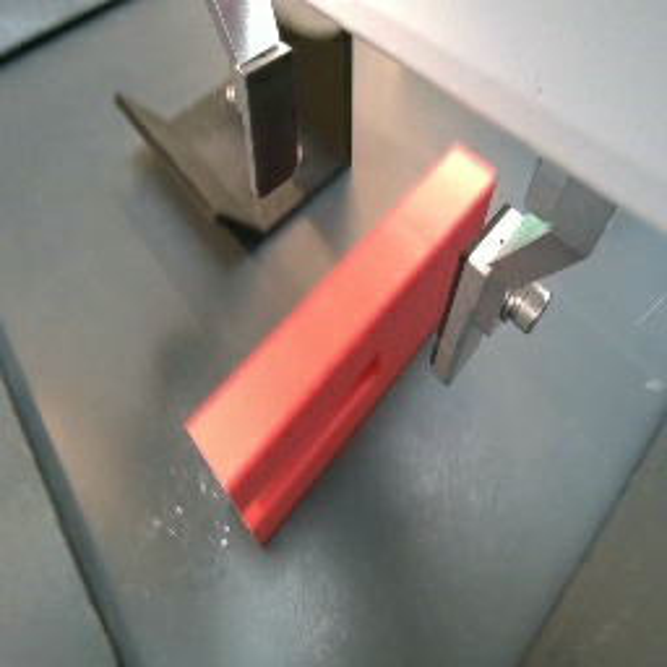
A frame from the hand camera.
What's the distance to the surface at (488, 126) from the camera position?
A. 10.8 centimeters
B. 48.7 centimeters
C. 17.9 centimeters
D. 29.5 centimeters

D

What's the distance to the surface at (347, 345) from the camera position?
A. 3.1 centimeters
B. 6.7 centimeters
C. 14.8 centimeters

C

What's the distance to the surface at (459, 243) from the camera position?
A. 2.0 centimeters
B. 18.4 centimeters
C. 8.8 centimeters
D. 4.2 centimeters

B

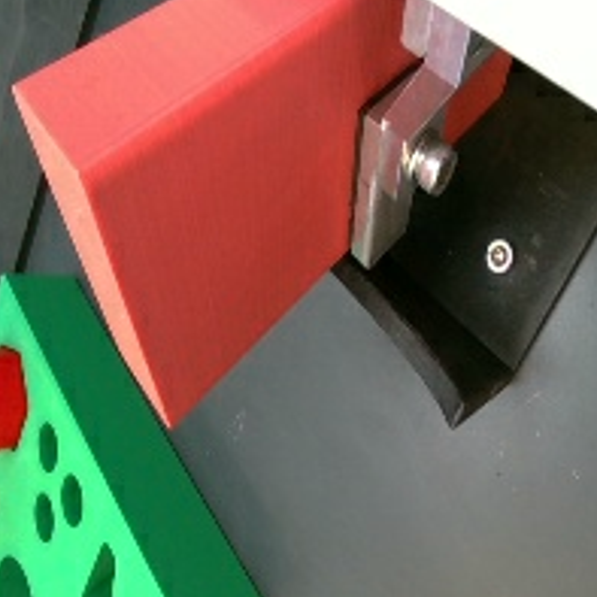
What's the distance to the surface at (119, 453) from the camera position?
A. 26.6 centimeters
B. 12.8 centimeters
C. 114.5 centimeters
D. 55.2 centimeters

A

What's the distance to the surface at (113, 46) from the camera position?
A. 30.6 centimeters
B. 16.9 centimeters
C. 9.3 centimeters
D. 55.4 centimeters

C

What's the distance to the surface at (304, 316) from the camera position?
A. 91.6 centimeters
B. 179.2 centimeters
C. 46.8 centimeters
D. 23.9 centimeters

D

